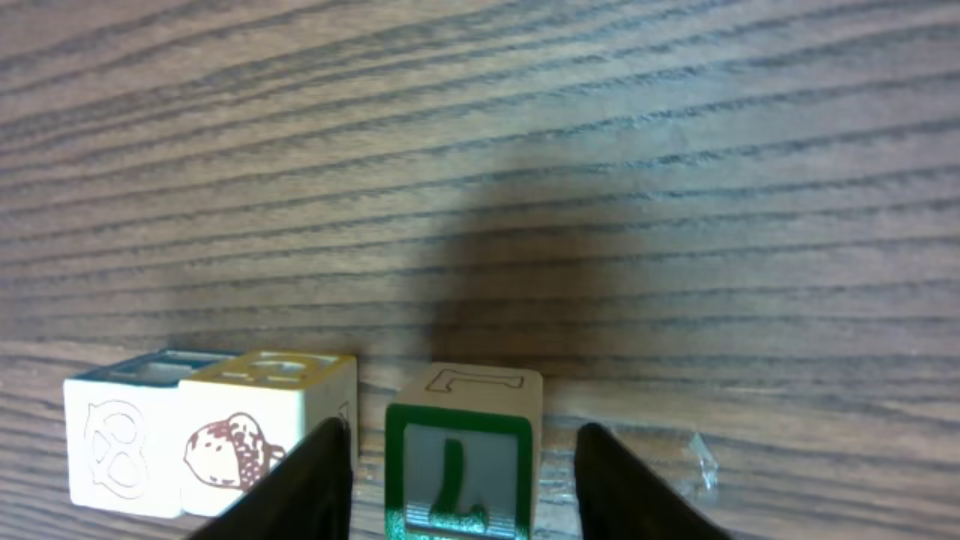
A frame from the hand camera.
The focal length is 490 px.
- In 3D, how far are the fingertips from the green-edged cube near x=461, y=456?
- 0.003 m
